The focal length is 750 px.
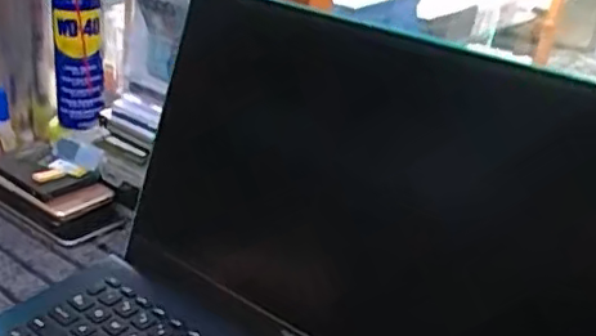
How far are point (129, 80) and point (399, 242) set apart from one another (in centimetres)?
30.5

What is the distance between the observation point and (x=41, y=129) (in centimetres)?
80.9

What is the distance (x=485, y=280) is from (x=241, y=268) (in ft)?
0.733

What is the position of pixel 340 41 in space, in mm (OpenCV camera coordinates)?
(26, -86, 558)

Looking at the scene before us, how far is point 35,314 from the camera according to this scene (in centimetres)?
53.2

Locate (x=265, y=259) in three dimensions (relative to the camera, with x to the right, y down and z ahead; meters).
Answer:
(-0.033, 0.091, 0.748)

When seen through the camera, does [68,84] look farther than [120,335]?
Yes

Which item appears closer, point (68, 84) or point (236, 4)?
point (236, 4)

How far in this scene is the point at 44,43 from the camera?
80.9 cm

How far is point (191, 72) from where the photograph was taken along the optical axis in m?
0.586

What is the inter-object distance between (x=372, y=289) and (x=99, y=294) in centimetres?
30.5

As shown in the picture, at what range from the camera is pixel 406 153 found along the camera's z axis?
67.7cm

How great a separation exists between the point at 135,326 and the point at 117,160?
0.746 feet

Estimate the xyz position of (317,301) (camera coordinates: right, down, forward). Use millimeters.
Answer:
(18, 136, 773)

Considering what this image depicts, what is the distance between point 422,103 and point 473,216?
13.9 centimetres

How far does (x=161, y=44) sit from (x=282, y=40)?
0.588 ft

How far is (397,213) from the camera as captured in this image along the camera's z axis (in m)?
0.720

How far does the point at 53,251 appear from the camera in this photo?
0.641 metres

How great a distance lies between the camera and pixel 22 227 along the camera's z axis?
0.669 meters

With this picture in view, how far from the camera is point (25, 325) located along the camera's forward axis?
1.686 feet
